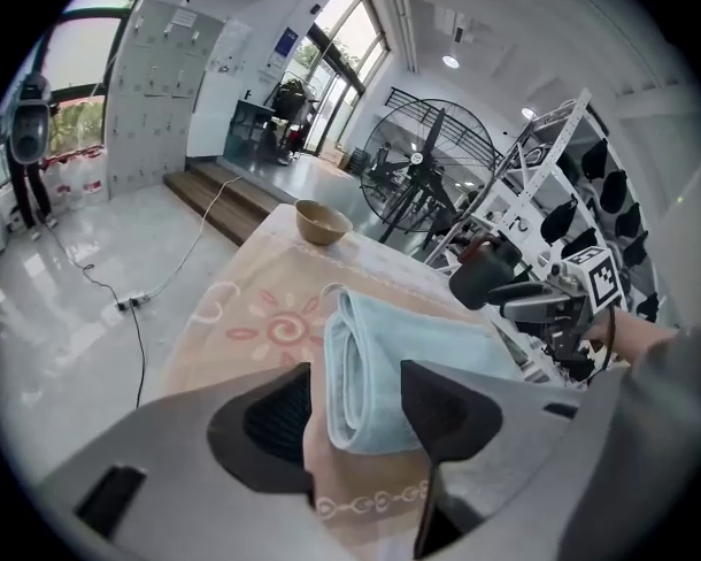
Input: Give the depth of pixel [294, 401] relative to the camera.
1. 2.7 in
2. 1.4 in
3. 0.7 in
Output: 1.
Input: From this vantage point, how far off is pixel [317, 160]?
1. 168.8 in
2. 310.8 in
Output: 1.
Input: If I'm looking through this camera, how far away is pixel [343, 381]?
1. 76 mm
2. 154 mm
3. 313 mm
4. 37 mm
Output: 2.
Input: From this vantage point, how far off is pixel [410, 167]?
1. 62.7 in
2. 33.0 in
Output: 2.
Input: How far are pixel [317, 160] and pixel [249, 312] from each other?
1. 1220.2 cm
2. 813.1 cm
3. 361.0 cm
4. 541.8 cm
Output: 4.
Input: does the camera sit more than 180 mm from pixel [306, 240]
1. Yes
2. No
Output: 1.
